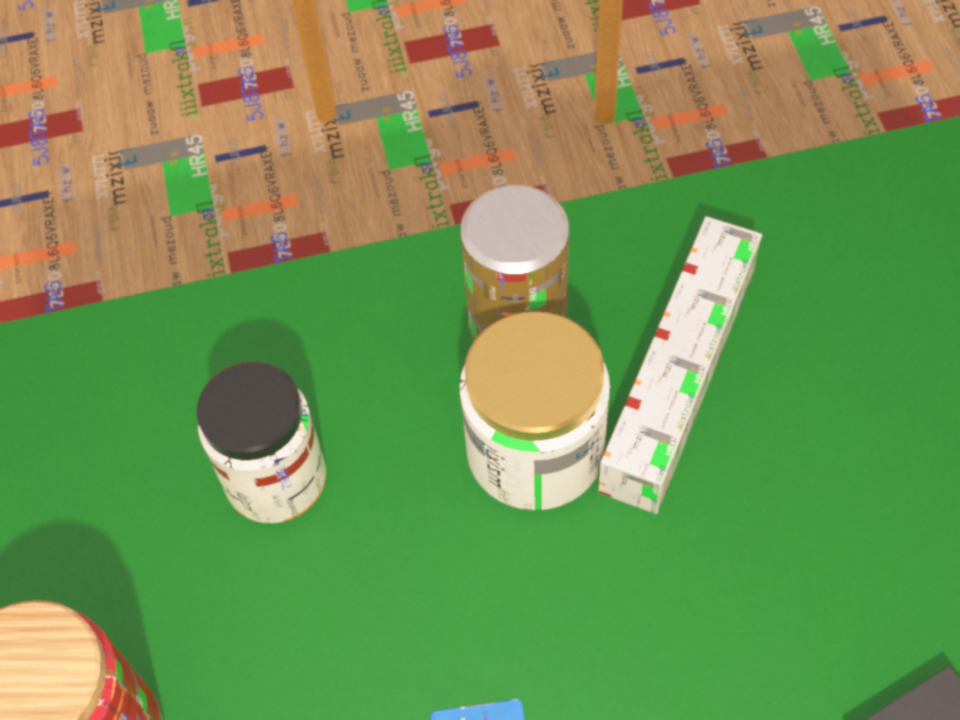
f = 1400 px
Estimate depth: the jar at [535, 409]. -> Approximately 801 mm.
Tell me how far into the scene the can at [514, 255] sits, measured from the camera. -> Approximately 837 mm.
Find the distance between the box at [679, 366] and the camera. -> Approximately 882 mm.
